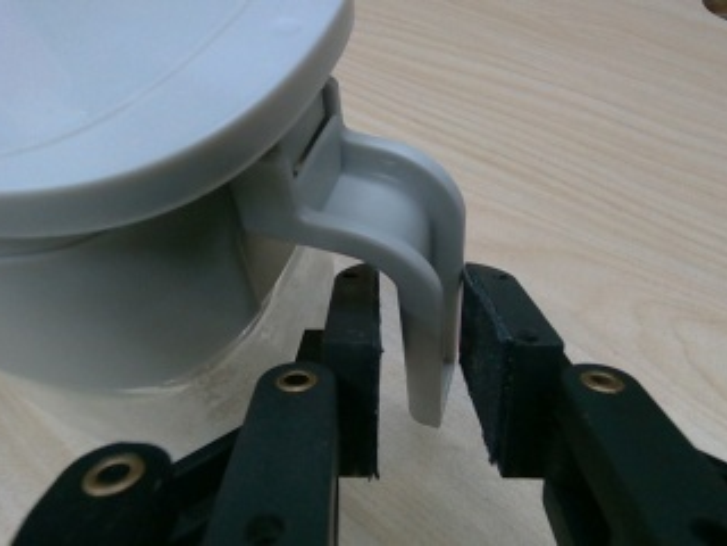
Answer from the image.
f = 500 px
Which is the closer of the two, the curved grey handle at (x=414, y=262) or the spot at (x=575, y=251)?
the curved grey handle at (x=414, y=262)
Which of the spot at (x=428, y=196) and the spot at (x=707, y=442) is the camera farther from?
the spot at (x=707, y=442)
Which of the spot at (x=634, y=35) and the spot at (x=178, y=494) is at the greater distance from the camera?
the spot at (x=634, y=35)
